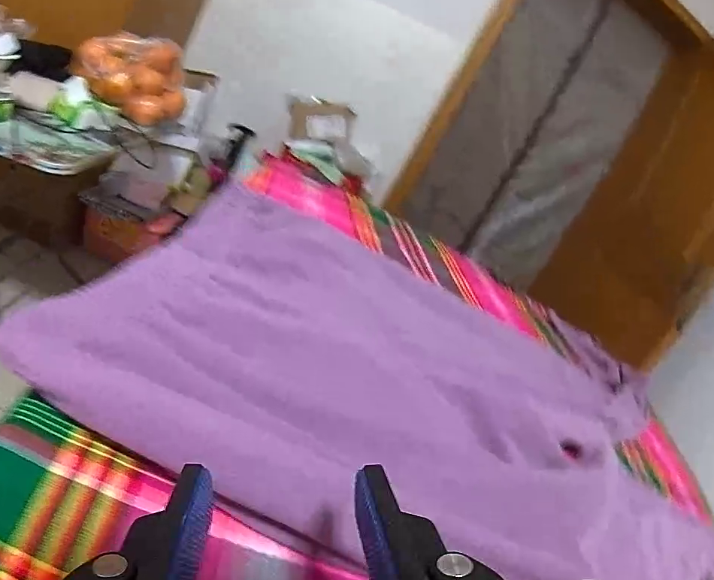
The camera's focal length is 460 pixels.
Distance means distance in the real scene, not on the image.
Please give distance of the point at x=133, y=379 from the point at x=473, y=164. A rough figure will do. 2.0 m
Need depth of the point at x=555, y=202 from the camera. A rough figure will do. 2.0 m
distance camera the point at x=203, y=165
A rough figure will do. 1.6 m
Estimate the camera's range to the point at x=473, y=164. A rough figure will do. 2.0 m
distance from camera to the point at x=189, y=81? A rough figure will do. 1.5 m
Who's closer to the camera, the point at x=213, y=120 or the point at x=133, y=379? the point at x=133, y=379
